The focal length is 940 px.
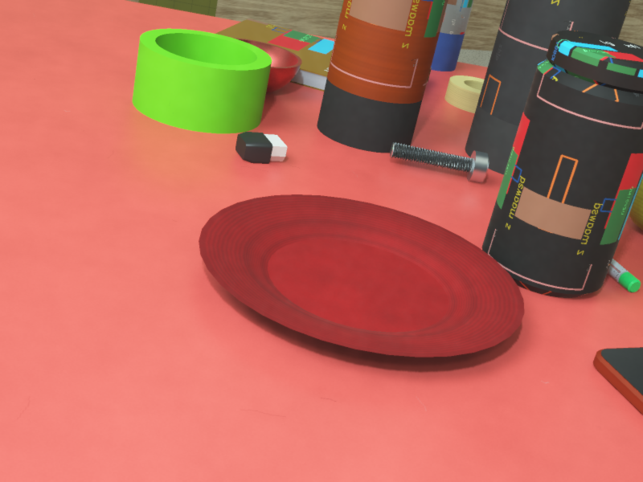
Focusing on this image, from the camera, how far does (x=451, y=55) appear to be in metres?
0.987

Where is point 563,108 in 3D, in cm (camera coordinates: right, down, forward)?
(13.0, -7.1, 50.5)

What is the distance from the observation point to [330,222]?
557mm

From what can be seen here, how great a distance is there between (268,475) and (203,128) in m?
0.369

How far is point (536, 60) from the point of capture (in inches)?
27.22

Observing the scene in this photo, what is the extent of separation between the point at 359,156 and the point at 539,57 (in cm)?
15.0

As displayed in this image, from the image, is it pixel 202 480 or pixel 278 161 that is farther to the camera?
pixel 278 161

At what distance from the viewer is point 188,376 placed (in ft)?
1.325

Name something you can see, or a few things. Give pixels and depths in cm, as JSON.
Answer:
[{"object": "plate", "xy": [361, 275], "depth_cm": 51.4}]

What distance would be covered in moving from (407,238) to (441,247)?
2.1 centimetres

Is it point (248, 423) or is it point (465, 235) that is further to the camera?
point (465, 235)

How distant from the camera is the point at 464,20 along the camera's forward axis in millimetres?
977

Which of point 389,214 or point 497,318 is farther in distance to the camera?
point 389,214

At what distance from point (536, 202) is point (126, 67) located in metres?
0.399

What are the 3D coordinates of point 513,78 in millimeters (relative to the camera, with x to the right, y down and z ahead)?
(143, -122, 705)

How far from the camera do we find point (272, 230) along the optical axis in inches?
20.93

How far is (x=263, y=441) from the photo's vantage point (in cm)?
37.4

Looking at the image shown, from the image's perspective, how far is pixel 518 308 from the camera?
19.41 inches
